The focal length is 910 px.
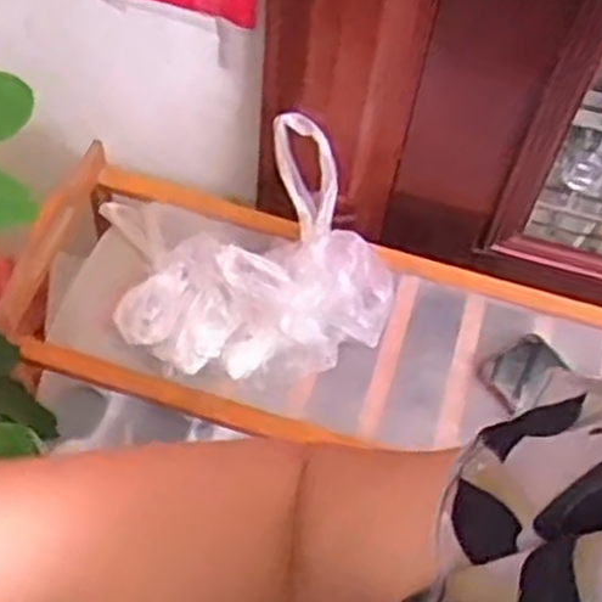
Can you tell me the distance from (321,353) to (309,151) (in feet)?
0.637

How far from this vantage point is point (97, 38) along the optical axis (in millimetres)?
924

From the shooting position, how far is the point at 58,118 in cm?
103.2

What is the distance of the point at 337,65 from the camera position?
929 millimetres

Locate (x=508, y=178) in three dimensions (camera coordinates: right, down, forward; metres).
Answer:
(0.265, -0.157, 1.176)

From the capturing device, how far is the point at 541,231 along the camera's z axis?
3.368ft

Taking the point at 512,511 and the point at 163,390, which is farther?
the point at 163,390

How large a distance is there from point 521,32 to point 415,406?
400 mm

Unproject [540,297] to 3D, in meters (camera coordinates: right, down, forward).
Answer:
(0.251, -0.004, 0.973)

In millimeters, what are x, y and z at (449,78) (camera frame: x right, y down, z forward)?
(159, -240, 982)

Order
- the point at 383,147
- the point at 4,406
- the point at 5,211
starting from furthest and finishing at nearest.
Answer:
the point at 383,147 > the point at 4,406 > the point at 5,211

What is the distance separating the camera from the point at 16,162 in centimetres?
108.8

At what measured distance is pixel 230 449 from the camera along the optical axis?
1.283 feet

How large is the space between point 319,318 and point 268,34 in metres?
0.275

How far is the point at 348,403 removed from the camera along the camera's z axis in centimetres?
103.6

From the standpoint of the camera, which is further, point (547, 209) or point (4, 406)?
point (547, 209)

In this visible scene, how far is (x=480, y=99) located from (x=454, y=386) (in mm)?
335

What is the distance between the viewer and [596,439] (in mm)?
295

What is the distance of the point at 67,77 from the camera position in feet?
3.216

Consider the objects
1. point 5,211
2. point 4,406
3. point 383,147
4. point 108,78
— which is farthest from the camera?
point 383,147

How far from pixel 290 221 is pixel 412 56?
212 mm

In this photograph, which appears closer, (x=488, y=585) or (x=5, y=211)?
(x=488, y=585)

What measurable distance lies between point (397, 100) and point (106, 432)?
47.1cm
